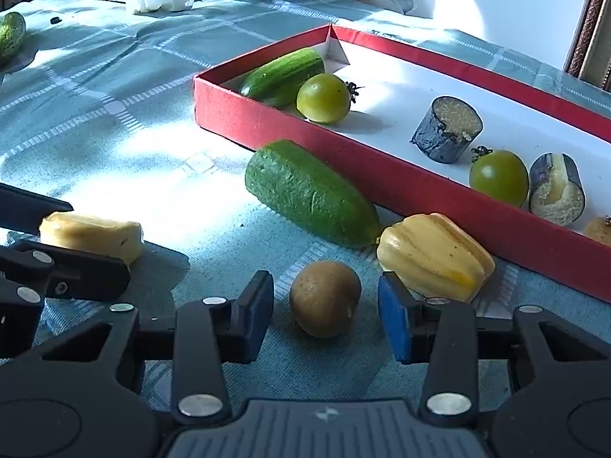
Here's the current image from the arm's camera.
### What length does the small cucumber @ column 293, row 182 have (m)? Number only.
0.070

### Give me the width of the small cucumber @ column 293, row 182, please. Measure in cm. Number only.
3.0

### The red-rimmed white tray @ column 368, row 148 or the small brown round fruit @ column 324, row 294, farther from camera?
red-rimmed white tray

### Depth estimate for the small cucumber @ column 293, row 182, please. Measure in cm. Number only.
19.2

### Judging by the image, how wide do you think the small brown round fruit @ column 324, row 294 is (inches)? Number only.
1.0

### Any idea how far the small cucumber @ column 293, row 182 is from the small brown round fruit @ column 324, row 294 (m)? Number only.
0.060

